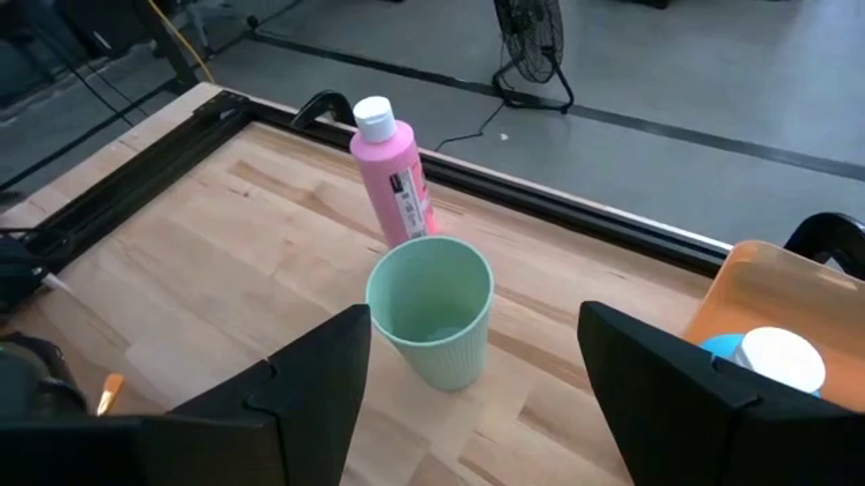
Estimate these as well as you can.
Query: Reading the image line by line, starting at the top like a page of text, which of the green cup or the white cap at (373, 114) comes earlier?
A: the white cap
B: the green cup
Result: A
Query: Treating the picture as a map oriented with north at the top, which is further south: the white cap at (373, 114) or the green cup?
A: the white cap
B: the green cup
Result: B
